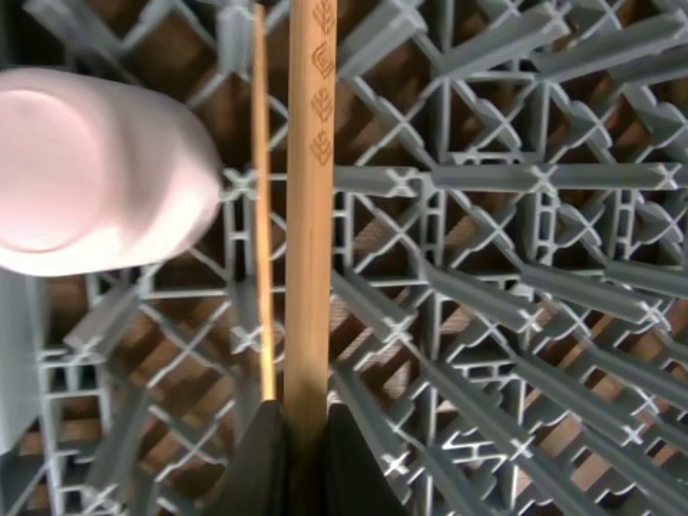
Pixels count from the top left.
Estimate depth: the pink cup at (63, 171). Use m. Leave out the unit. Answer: 0.119
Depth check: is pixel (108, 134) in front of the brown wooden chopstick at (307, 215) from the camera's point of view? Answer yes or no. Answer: No
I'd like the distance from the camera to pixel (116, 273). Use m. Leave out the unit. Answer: 0.214
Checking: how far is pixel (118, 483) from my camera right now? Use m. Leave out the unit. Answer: 0.155
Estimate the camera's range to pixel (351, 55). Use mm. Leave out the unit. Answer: 193
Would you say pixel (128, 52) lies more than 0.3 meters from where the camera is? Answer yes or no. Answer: No
